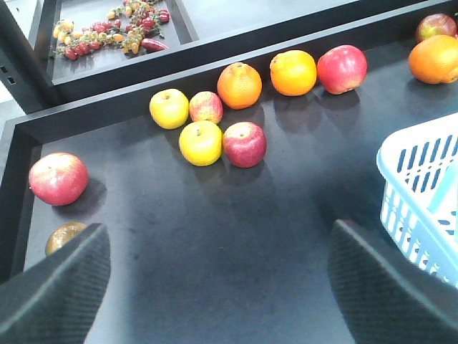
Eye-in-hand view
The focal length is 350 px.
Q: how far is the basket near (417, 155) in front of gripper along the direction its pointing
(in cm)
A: Roughly 32.7 centimeters
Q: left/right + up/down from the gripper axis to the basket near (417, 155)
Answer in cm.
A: Right 26.1 centimeters, down 9.8 centimeters
